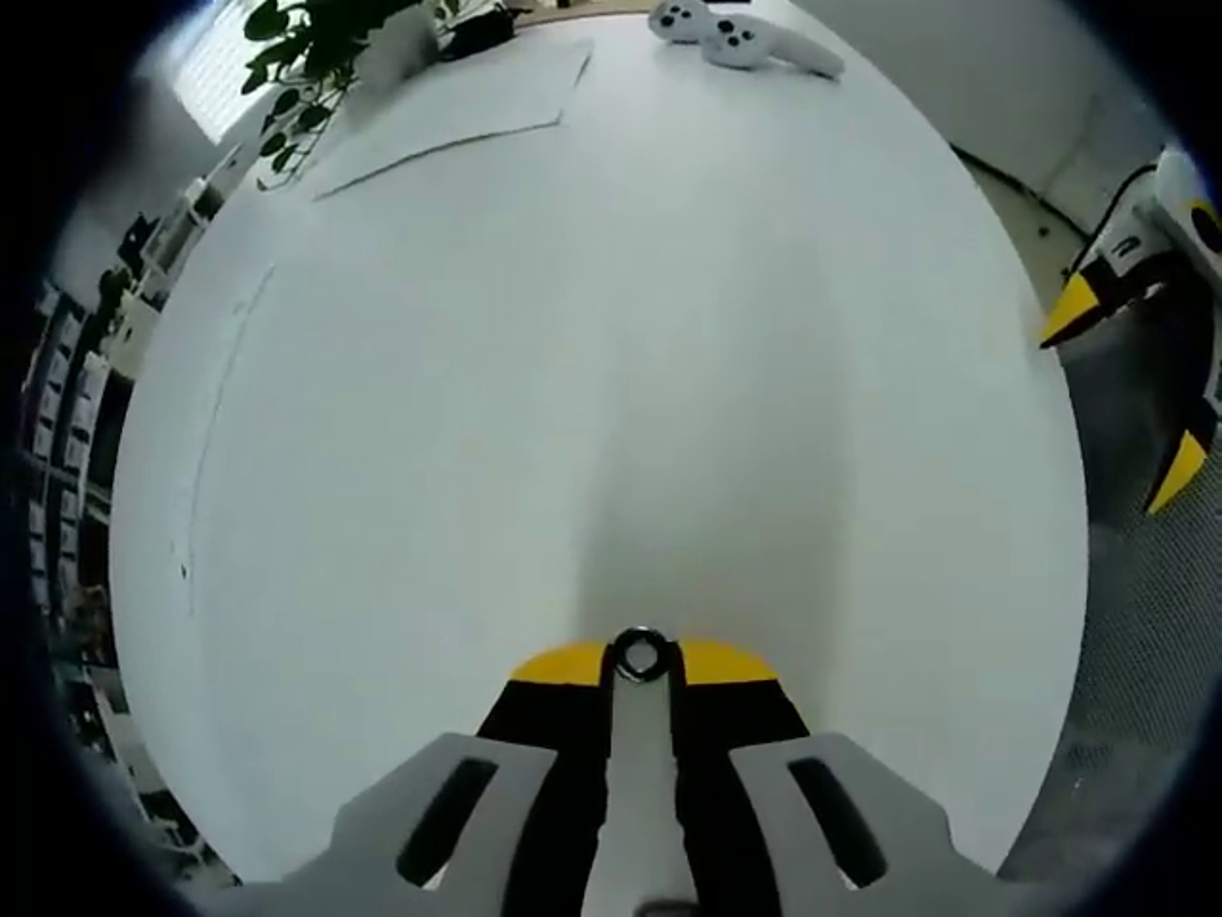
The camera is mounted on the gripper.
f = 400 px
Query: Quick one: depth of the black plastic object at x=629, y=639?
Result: 123 millimetres.
